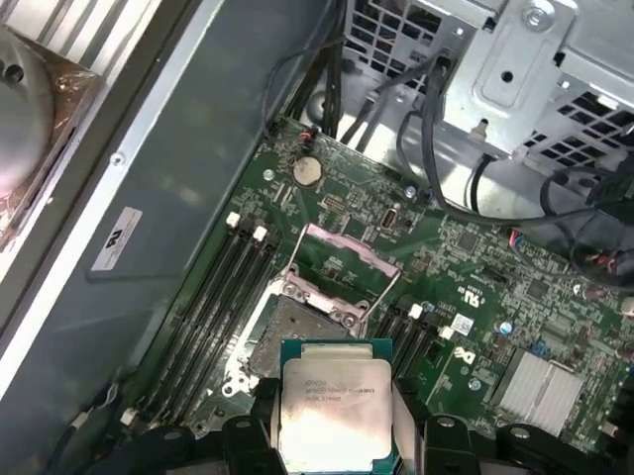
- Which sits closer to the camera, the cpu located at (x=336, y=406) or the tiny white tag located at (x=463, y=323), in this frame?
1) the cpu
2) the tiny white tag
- 1) the cpu
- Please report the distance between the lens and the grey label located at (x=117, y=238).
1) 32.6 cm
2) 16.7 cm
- 2) 16.7 cm
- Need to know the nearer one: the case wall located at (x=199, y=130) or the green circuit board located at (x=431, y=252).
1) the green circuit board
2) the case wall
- 2) the case wall
